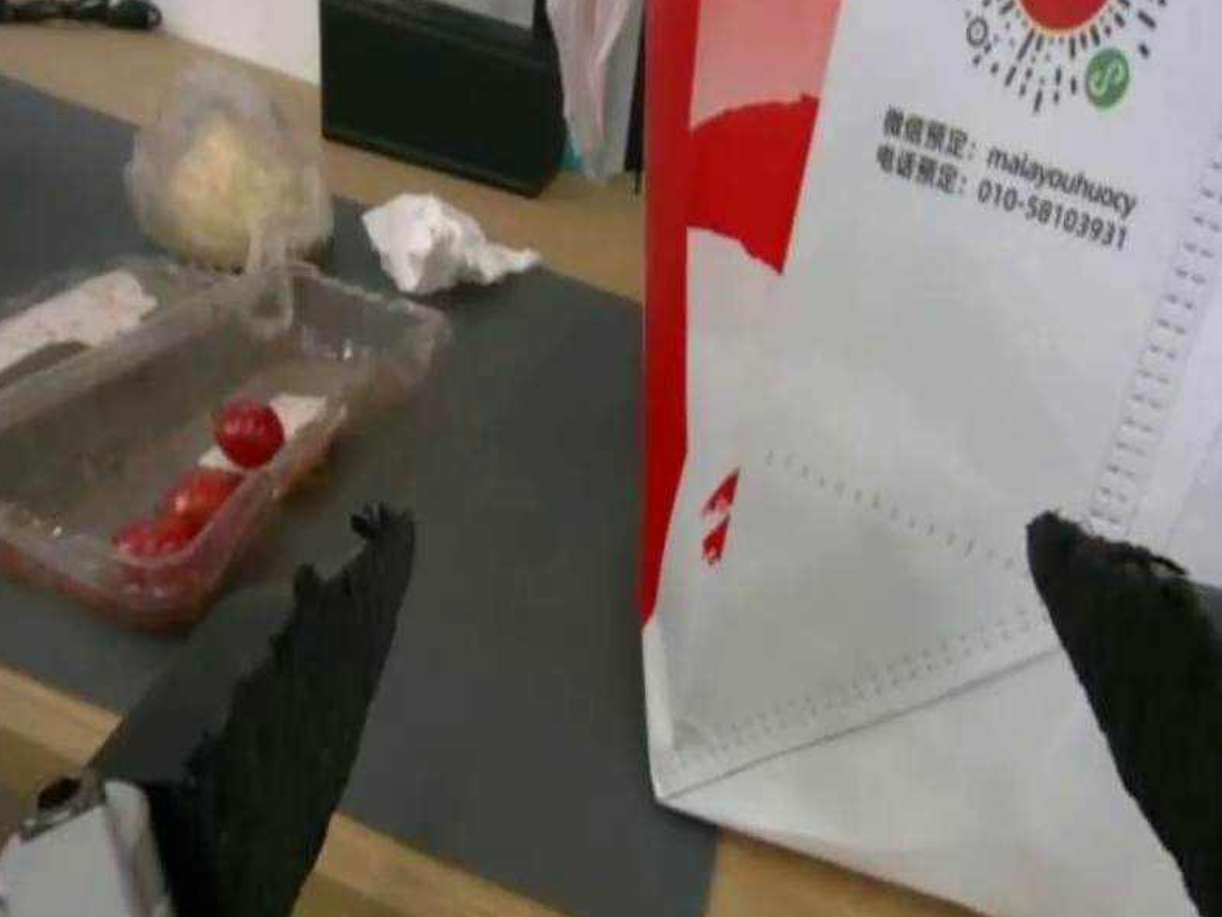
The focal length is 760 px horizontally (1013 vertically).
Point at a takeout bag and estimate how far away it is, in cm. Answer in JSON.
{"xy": [1013, 247], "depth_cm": 16.7}
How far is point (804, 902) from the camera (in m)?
0.24
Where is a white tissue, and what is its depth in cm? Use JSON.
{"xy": [433, 247], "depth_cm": 46.0}
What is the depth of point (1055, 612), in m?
0.12
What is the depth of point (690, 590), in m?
0.22
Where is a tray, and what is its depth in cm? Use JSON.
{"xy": [36, 469], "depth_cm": 28.5}
